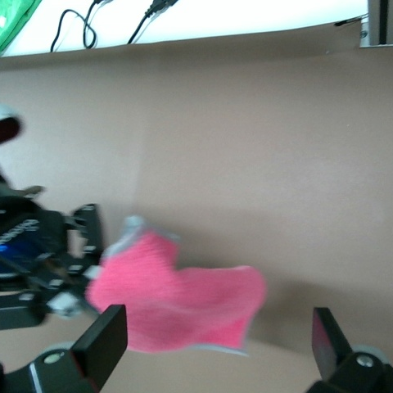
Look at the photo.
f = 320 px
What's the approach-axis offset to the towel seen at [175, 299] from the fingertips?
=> 10.8 centimeters.
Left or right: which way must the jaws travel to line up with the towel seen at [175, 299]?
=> Left.
